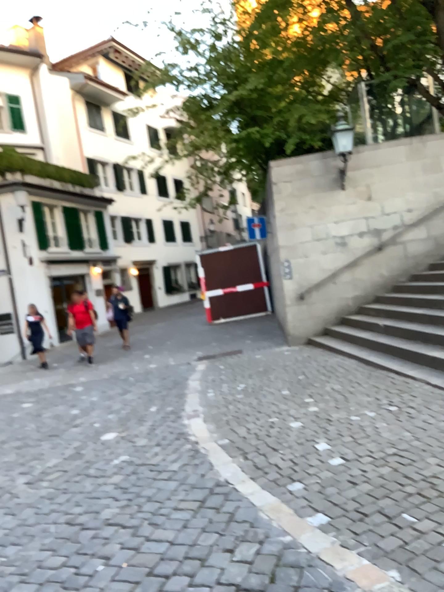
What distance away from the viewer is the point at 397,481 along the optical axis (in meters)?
3.10

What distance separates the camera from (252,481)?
3.48 m

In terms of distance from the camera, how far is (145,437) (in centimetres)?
490

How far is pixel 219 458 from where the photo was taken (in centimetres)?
405

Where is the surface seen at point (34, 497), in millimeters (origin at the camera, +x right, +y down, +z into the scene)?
(-1397, 1558, 3738)

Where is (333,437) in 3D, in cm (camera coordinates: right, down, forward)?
(91, 119, 403)

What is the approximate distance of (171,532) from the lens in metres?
2.91

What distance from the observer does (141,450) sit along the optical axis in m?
4.51

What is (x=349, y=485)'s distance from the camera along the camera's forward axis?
3.15m

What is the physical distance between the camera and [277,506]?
3.04 meters

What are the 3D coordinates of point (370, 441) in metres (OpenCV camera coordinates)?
(1.14, 1.16, 3.81)

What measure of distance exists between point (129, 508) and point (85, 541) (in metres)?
0.40

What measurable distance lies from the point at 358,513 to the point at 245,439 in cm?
169

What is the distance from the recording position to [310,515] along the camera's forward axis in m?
2.86
